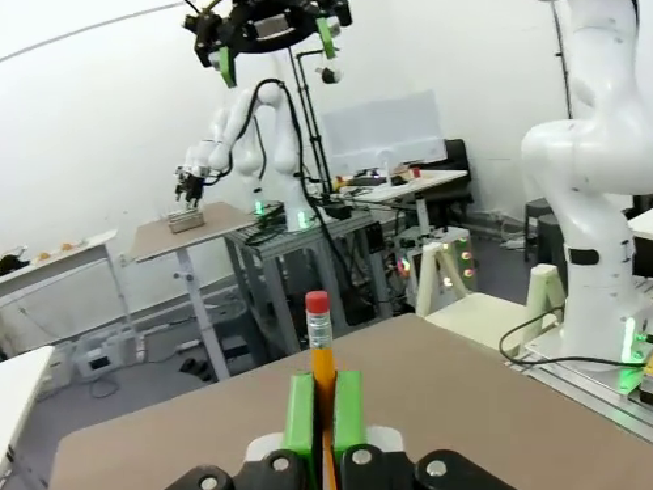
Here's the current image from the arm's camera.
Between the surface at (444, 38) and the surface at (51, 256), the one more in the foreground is the surface at (51, 256).
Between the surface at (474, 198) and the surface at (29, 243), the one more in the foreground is the surface at (29, 243).
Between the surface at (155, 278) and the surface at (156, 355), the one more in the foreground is the surface at (156, 355).
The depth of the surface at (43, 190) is 3.48 m.
